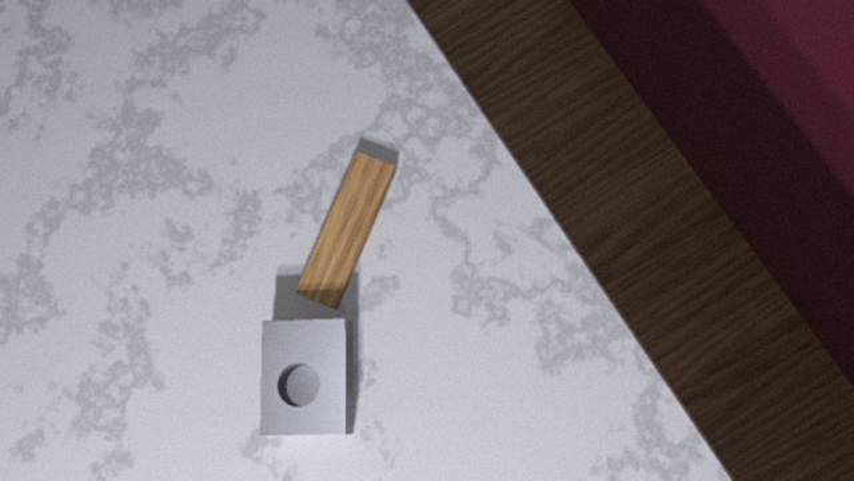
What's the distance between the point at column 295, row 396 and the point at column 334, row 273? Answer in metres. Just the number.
0.083
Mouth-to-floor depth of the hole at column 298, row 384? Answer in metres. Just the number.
0.021
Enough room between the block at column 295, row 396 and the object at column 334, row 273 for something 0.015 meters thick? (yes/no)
No
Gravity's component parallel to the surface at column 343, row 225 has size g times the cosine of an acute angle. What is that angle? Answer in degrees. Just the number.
90
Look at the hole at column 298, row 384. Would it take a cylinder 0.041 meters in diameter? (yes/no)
No
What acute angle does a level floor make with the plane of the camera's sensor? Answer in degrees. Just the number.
13
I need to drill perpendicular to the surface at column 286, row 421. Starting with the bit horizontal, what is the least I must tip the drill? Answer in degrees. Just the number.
90
